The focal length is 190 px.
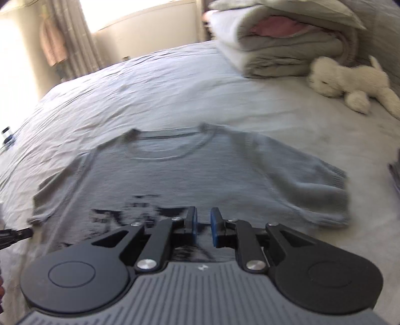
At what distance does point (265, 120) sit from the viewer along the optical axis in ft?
1.201

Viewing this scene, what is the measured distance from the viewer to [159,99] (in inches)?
20.47

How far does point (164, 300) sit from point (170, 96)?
0.544 metres

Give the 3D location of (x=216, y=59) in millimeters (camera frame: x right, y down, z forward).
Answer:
(67, -479, 742)

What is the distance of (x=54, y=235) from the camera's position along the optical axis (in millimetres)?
239

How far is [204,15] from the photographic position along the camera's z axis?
61.84 inches

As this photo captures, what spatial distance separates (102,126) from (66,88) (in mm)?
1121

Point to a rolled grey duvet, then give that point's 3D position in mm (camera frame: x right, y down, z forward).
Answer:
[287,45], at (282, -396, 469)

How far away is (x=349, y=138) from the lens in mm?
291

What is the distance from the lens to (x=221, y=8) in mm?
670

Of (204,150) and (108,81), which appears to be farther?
(108,81)

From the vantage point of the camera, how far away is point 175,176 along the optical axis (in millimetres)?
296

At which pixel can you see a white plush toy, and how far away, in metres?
[344, 79], 0.338 metres

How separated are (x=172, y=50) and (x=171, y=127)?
99.0 centimetres

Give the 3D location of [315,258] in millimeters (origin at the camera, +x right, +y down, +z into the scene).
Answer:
(42, 34, 52)

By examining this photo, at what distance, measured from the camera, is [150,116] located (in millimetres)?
456

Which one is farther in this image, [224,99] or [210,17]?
[210,17]

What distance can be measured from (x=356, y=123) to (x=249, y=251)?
17.68 inches

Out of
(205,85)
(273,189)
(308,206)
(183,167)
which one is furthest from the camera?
(205,85)

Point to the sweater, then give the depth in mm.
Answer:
(200,174), 290 mm
